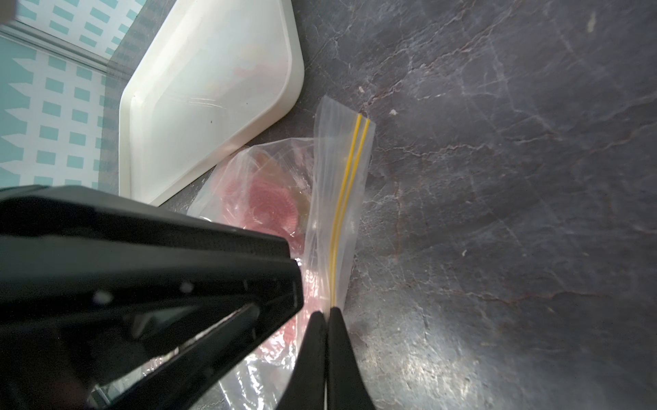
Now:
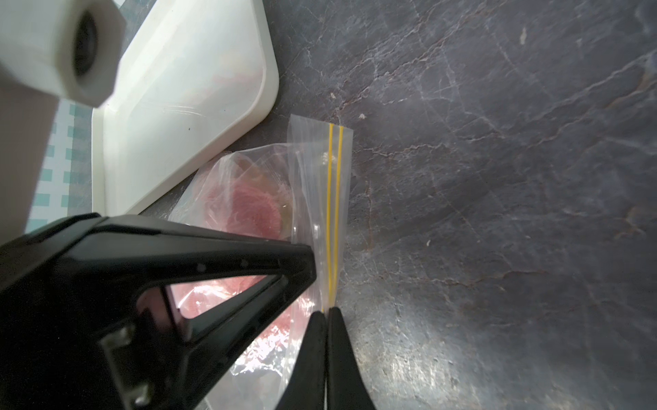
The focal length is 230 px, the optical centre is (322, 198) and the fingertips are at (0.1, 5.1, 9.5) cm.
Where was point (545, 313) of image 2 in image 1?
[604, 342]
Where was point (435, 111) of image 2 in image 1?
[477, 108]
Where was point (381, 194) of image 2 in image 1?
[411, 196]
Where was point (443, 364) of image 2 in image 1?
[476, 385]
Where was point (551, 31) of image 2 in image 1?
[629, 16]
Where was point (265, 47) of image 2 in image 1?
[290, 37]
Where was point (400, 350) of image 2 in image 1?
[427, 364]
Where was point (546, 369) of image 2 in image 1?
[602, 404]
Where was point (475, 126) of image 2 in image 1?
[526, 126]
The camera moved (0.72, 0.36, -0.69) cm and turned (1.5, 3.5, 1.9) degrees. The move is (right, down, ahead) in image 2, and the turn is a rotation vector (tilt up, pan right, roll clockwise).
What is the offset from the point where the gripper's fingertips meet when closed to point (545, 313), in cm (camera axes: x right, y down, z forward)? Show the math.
Match in image 1: (604, 342)
Lens distortion: small
Without the rotation = (604, 342) rotated by (-1.5, -3.5, -1.9) degrees = (579, 331)
Parallax in x = 579 − 545 = 34 px
Pixels from centre = 579 − 322 = 257 px
Depth = (focal length × move right − pixels from centre × move ahead) ÷ parallax = (230 × 0.72 − 257 × (-0.69)) ÷ 34 = (165.6 − (-177.33)) ÷ 34 = 342.93 ÷ 34 = 10.1 cm
Right of the camera ≈ 9.8 cm
Down from the camera ≈ 4.7 cm
Offset = (right, down, depth) − fingertips = (9.8, 4.7, 10.1) − (0.1, 5.1, 9.5) = (9.7, -0.4, 0.6) cm
If I closed now, would that point be between the fingertips? no
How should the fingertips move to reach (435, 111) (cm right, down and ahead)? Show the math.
Match in image 1: (477, 108)
Lens distortion: small
Without the rotation = (477, 108) rotated by (-1.5, -3.5, -1.9) degrees = (453, 113)
Parallax in x = 453 − 435 = 18 px
Pixels from centre = 453 − 322 = 131 px
Depth = (focal length × move right − pixels from centre × move ahead) ÷ parallax = (230 × 0.72 − 131 × (-0.69)) ÷ 18 = (165.6 − (-90.39)) ÷ 18 = 255.99 ÷ 18 = 14.2 cm
Right of the camera ≈ 6.9 cm
Down from the camera ≈ -5.0 cm
Offset = (right, down, depth) − fingertips = (6.9, -5.0, 14.2) − (0.1, 5.1, 9.5) = (6.8, -10.1, 4.7) cm
If I closed now, would that point be between the fingertips? no
